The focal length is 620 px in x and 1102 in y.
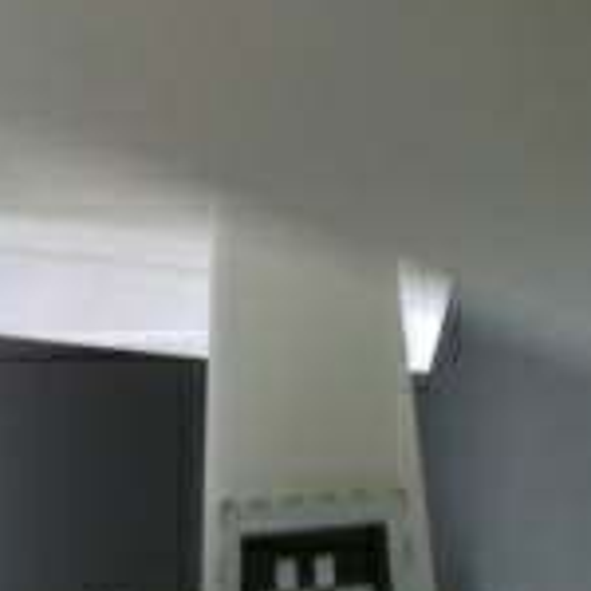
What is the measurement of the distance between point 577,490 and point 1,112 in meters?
0.230

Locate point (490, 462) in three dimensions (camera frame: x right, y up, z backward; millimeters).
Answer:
(79, -38, -254)

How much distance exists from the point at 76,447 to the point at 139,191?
11.2cm

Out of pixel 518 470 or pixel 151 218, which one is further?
pixel 518 470

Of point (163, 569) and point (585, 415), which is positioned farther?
point (163, 569)

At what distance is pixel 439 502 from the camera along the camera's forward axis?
26.7cm

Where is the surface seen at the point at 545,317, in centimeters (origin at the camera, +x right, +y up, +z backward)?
(8.6, -0.4, -21.7)

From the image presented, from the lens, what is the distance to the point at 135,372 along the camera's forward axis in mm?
233

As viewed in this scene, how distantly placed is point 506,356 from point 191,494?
133mm

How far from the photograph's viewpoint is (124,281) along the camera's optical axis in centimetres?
16.7

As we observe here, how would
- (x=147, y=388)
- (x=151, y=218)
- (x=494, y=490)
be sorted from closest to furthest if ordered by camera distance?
(x=151, y=218) < (x=147, y=388) < (x=494, y=490)

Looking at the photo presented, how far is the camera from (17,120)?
0.172 metres

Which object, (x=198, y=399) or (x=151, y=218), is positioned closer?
(x=151, y=218)

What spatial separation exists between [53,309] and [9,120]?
32 mm

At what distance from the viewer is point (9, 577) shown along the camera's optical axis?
0.300m

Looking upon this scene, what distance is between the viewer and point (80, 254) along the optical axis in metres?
0.163

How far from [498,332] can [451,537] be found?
7.9 cm

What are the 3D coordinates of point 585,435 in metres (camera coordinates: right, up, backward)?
(0.113, -0.031, -0.246)

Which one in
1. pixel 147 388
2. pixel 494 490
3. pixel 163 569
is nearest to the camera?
pixel 147 388

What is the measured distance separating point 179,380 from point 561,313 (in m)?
0.137

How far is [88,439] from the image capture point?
25.1cm

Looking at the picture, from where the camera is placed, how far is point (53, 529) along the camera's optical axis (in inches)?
11.05

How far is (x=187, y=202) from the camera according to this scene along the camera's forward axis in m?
0.163
